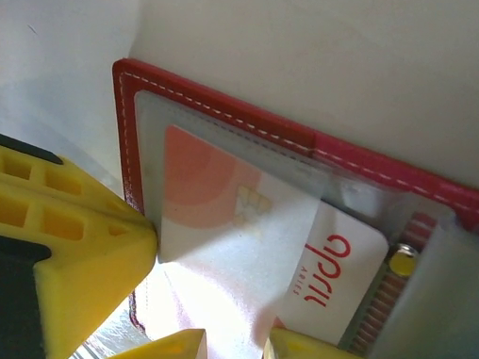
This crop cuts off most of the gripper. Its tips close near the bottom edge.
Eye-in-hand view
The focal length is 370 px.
### Looking at this frame, how far are the fingertips from the snap (mm)?
49 mm.

